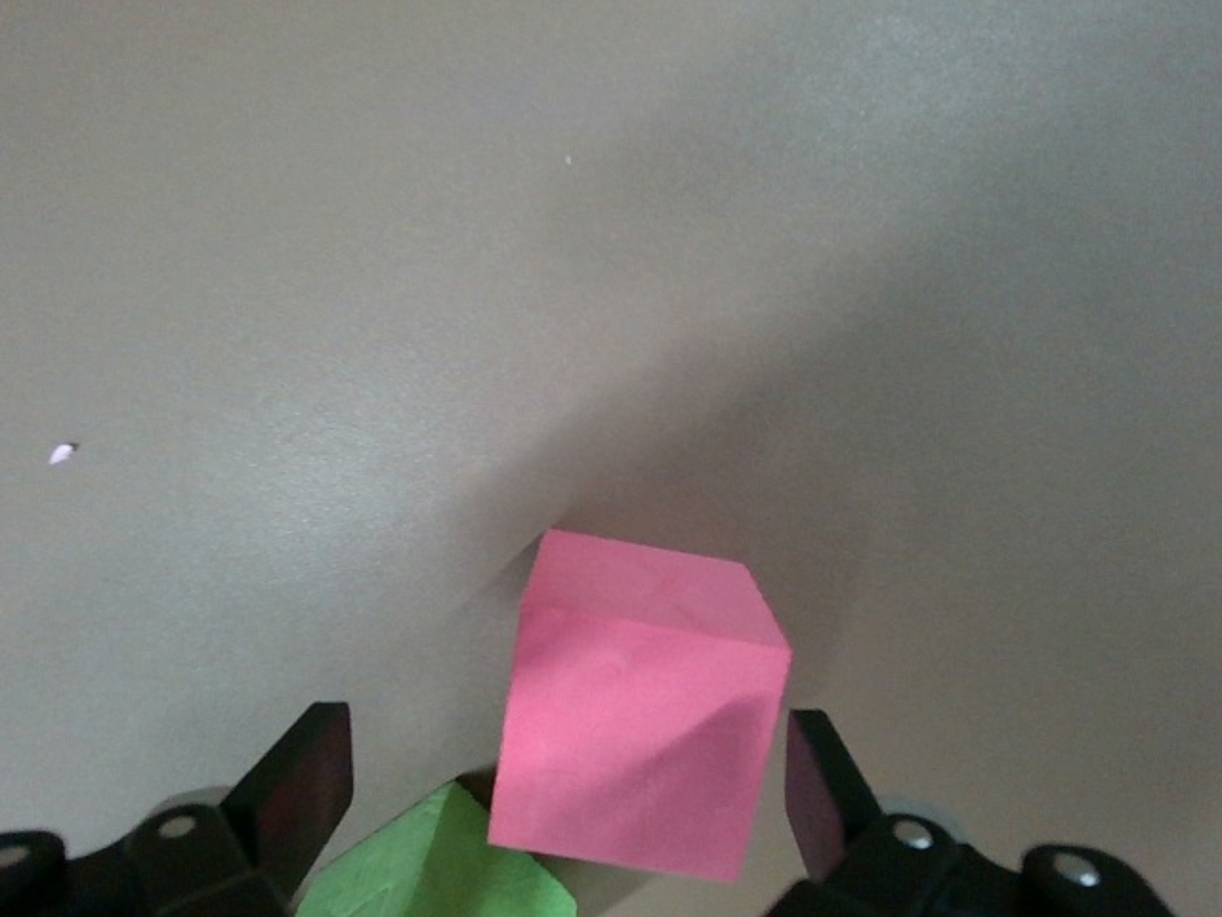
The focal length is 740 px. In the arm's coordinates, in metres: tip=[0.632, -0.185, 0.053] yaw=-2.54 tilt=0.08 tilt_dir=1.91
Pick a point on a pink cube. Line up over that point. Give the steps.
Pink cube: pixel (638, 713)
Going straight down, the gripper lands at: (571, 744)
Gap right in the picture ≈ 0.015 m
Gap up in the picture ≈ 0.006 m
Picture right, in the arm's axes = (cos(yaw), sin(yaw)) = (cos(-2.54), sin(-2.54)) = (-0.824, -0.566)
Picture up, in the arm's axes = (-sin(yaw), cos(yaw)) = (0.566, -0.824)
Move = gap right × picture right + gap up × picture up = 0.015 × (-0.824, -0.566) + 0.006 × (0.566, -0.824) = (-0.009, -0.013) m
Goal = tip + move = (0.632, -0.185) + (-0.009, -0.013) = (0.623, -0.198) m
Distance to move = √((-0.009)² + (-0.013)²) = 0.016 m
Already lined up (within 0.02 m)? 0.016 < 0.02, so yes
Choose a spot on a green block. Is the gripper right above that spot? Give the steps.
Green block: pixel (428, 870)
Going straight down, the gripper lands at: (571, 744)
Gap right in the picture ≈ -0.042 m
Gap up in the picture ≈ -0.051 m
Picture right, in the arm's axes = (cos(yaw), sin(yaw)) = (cos(-2.54), sin(-2.54)) = (-0.824, -0.566)
Picture up, in the arm's axes = (-sin(yaw), cos(yaw)) = (0.566, -0.824)
Move = gap right × picture right + gap up × picture up = -0.042 × (-0.824, -0.566) + (-0.051) × (0.566, -0.824) = (0.006, 0.066) m
Goal = tip + move = (0.632, -0.185) + (0.006, 0.066) = (0.638, -0.119) m
Distance to move = √(0.006² + 0.066²) = 0.066 m
Lined up (within 0.02 m)? 0.066 ≥ 0.02, so no
